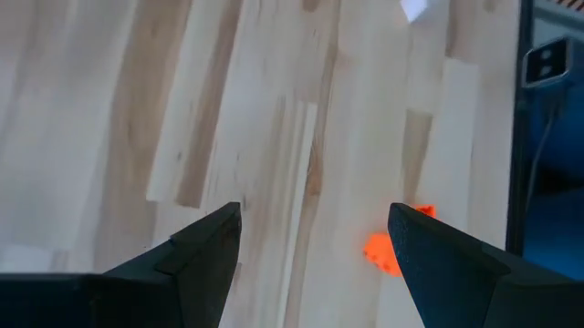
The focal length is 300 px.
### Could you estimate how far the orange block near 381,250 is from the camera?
253 mm

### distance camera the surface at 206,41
268 mm

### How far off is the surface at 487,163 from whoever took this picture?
322 mm

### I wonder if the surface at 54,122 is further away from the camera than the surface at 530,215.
no

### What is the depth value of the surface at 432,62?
318 mm

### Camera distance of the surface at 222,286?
84 mm

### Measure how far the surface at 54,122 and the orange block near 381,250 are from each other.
289 mm

